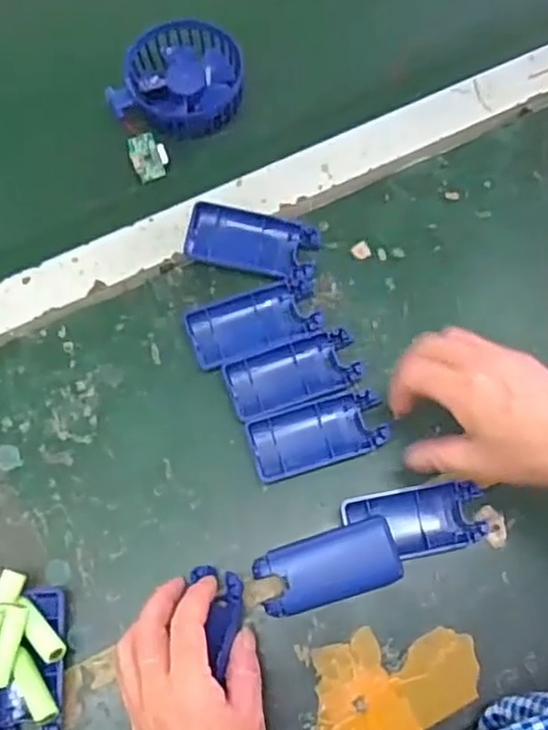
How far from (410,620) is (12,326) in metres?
0.347

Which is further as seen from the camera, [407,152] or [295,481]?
[407,152]

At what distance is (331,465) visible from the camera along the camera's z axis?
0.471 m

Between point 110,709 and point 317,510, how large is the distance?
0.186m

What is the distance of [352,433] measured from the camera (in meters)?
0.477

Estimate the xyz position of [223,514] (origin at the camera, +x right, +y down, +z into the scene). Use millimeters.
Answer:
(-34, 104, 461)

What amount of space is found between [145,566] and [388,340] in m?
0.235

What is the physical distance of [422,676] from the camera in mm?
420

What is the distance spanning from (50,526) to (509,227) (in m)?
0.400

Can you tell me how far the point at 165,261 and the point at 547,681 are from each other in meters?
0.394

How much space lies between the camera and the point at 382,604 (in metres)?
0.438

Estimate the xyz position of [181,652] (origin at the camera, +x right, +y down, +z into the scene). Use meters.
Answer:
(-0.053, 0.165, 0.375)

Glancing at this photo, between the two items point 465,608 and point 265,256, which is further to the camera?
point 265,256

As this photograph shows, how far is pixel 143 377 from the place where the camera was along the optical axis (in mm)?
494

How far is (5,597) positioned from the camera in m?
0.419

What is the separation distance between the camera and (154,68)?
22.44 inches

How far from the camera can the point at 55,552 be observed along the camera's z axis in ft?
1.481

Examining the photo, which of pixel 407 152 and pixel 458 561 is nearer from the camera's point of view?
pixel 458 561

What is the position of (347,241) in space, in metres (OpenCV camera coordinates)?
(0.056, -0.089, 0.529)

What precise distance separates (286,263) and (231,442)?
139mm

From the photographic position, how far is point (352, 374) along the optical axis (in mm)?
483
